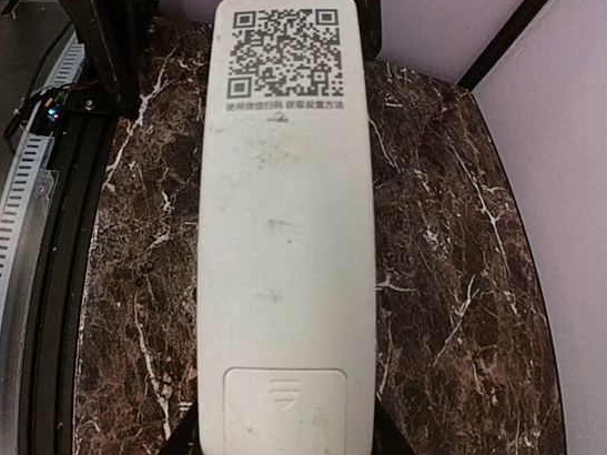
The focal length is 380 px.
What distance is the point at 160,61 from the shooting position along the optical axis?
0.530m

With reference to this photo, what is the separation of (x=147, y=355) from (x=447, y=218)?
0.476m

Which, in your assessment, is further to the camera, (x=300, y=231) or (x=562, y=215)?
(x=562, y=215)

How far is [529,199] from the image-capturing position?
666 millimetres

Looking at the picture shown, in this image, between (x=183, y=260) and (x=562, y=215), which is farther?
(x=562, y=215)

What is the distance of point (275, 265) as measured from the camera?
7.1 cm

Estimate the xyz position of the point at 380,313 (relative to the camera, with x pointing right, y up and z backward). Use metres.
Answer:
(0.097, -0.108, -0.465)

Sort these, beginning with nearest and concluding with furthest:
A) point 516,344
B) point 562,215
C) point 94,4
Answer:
1. point 94,4
2. point 516,344
3. point 562,215

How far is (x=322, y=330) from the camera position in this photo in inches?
2.73

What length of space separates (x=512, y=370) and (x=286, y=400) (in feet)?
1.867

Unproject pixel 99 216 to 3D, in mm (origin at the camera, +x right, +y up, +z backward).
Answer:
(-235, 11, -395)

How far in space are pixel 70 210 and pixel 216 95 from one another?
39.7cm

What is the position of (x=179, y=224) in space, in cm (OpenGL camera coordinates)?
(-14.5, 0.3, -42.7)

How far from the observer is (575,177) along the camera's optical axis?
566 mm

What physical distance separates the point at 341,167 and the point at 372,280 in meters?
0.023

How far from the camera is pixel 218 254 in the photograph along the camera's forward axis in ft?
0.235

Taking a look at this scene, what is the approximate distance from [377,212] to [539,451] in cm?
46.8

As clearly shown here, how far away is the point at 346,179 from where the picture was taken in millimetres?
74

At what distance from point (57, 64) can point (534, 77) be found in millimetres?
886

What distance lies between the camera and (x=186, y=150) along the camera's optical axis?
18.68 inches

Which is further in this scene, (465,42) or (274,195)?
(465,42)

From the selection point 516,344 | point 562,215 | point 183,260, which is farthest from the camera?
point 562,215

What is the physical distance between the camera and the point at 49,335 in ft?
1.050
